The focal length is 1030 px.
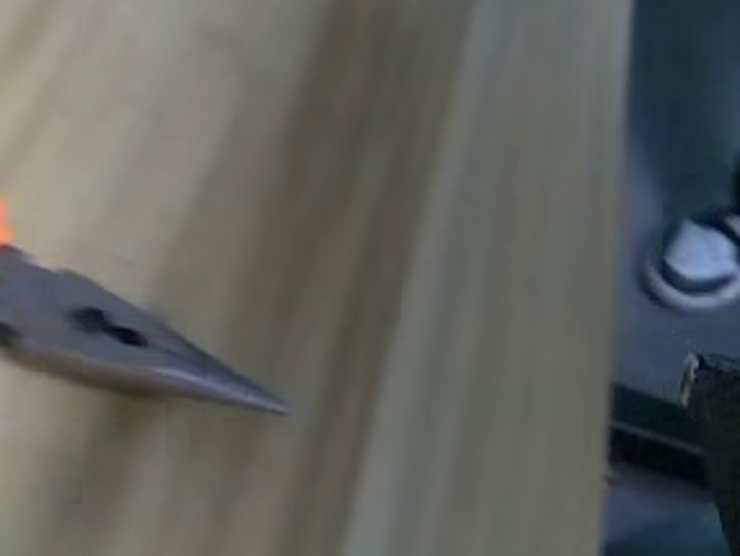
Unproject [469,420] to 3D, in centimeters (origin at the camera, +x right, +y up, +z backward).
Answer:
(2.2, -3.3, -23.5)

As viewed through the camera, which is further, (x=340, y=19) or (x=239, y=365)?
(x=340, y=19)

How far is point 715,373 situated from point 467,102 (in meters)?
0.213

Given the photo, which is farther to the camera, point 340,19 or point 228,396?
point 340,19

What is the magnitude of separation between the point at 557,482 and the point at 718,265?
1.027m

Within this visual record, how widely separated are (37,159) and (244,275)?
60 mm

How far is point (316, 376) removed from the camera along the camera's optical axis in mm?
230

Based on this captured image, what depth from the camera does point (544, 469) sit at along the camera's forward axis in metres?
0.232

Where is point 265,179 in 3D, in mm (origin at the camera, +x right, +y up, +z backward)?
(-28, 25, -265)

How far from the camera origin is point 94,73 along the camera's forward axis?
0.889 ft

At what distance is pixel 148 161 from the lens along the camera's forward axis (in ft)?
0.842

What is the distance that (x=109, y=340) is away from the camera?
204mm

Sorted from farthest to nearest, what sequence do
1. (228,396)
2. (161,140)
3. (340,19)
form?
(340,19), (161,140), (228,396)

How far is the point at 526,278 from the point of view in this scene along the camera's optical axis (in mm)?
269

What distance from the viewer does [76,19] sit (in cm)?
28.3

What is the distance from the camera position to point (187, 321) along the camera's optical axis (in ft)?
0.750

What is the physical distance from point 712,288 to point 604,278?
3.235 ft

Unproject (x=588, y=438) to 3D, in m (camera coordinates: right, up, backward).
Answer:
(0.050, -0.037, -0.242)

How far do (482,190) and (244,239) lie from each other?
7.2 cm

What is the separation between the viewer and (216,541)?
19.8 cm

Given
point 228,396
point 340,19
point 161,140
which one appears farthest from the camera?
point 340,19

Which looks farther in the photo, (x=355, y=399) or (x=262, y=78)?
(x=262, y=78)
